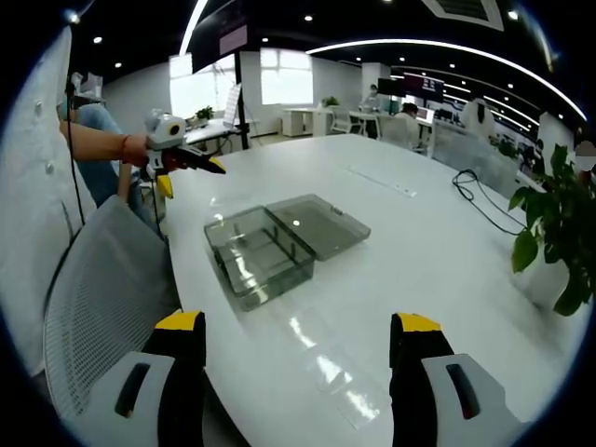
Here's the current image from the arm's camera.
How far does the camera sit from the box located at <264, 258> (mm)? 311 millimetres.
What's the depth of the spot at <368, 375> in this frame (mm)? 159 millimetres.
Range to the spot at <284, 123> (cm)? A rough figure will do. 447 centimetres.
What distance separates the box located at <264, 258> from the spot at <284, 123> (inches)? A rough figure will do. 195 inches.
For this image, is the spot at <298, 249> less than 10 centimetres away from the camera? No.
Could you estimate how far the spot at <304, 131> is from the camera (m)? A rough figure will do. 4.57 metres.
